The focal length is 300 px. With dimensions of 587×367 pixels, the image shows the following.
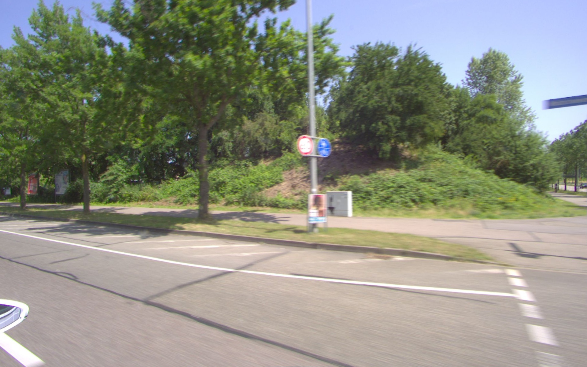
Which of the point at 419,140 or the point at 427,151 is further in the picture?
the point at 427,151

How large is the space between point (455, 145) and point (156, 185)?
2953cm

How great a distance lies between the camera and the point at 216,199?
68.1 ft

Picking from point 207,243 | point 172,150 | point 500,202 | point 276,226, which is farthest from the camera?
point 172,150

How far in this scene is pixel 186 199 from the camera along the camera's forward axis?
21788 mm

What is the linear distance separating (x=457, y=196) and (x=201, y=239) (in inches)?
554

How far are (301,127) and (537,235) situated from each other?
2308 centimetres

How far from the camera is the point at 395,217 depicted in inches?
522

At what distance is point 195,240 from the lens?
30.8 ft

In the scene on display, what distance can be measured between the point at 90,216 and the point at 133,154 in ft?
43.6

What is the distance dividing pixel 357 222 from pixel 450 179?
9293mm

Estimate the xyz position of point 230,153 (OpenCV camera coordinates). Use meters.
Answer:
(-6.12, -3.27, 29.15)

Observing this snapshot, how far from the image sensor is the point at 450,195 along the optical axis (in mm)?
16393

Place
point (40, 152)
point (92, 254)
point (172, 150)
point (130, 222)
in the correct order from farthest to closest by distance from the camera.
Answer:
point (172, 150)
point (40, 152)
point (130, 222)
point (92, 254)

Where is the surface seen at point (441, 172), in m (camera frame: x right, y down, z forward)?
(9.44, -1.03, 19.25)

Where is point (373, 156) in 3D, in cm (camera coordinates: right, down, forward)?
(528, -208, 1990)

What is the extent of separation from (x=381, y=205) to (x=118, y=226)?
41.8 feet

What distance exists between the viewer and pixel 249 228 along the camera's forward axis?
10541mm

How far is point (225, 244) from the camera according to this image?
852 centimetres

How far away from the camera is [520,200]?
17.3 metres

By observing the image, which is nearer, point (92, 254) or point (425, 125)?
point (92, 254)

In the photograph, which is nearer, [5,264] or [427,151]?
[5,264]

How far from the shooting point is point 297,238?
28.6 feet
